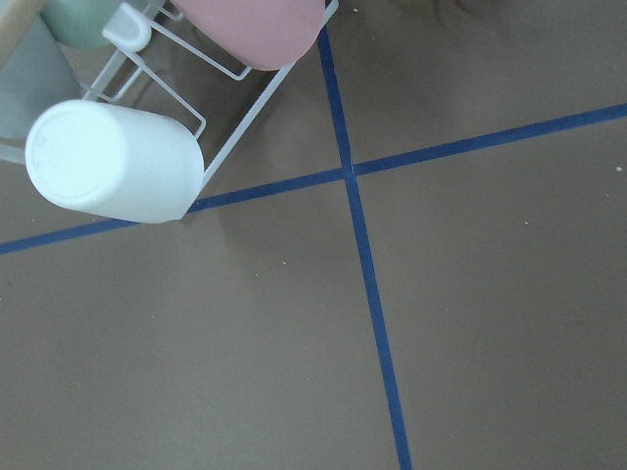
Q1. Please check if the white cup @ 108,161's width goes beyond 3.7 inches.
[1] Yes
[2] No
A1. 2

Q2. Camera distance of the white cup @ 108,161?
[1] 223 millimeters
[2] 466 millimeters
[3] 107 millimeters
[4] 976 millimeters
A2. 1

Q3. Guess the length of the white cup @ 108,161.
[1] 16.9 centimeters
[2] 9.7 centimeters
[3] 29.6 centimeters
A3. 2

